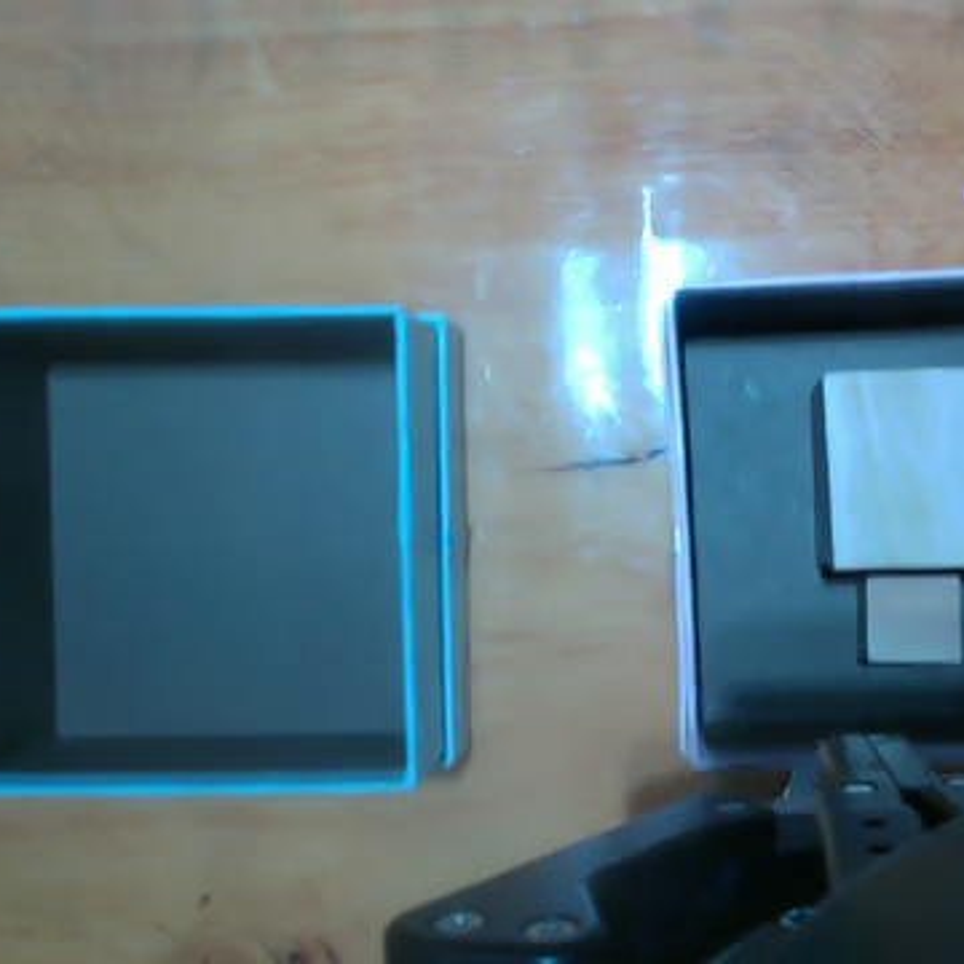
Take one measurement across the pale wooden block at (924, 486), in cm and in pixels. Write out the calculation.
True span: about 5.9 cm
Opposite edges: (920, 369), (928, 567)
Apparent span = sqrt((928 - 920)^2 + (567 - 369)^2) = 198 px
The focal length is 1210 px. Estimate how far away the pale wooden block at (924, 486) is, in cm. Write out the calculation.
Depth = focal length * true span / apparent span = 1210 * 5.9 / 198 = 36.1 cm
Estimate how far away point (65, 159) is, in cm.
43.9
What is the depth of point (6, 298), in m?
0.439
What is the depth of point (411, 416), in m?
0.366
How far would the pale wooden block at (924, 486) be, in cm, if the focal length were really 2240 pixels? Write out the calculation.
Depth = focal length * true span / apparent span = 2240 * 5.9 / 198 = 66.7 cm
